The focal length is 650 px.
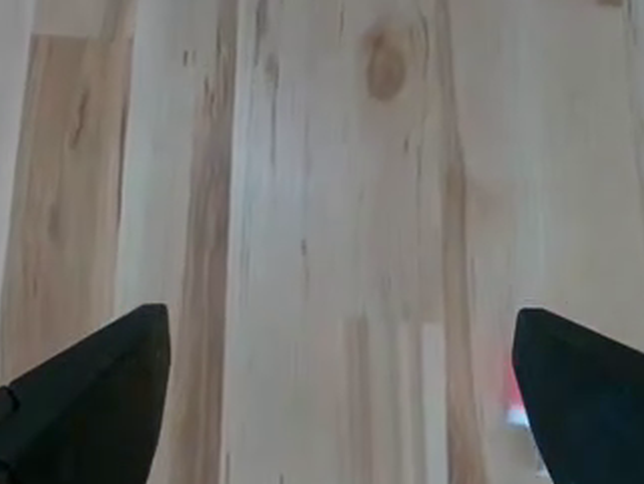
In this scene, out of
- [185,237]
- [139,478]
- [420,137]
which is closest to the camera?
[139,478]

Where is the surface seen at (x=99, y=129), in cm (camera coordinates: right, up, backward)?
(-9.3, 4.7, -26.6)

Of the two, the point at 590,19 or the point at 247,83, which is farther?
the point at 590,19

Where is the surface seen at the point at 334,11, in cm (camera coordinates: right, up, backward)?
(0.5, 10.3, -28.9)

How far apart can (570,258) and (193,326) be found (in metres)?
0.159

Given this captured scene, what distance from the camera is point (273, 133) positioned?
27.4 cm

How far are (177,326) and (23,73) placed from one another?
4.99 inches

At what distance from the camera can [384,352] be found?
26.1 cm

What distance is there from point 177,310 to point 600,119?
201 millimetres

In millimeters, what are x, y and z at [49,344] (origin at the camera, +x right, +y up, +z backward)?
(-106, -40, -246)

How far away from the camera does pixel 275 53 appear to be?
0.282 metres

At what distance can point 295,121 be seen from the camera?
0.908 ft

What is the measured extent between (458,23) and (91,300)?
0.655ft

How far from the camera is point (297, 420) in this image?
0.252m

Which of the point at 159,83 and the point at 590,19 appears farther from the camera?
the point at 590,19

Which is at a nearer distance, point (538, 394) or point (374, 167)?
point (538, 394)

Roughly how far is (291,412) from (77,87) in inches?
6.34

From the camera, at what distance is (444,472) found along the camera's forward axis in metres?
0.254

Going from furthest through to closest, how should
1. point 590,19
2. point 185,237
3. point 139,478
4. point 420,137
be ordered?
point 590,19
point 420,137
point 185,237
point 139,478

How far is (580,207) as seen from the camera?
0.931ft

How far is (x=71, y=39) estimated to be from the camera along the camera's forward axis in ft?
0.894

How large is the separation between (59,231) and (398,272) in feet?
0.453

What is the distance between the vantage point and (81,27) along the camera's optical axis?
274 millimetres
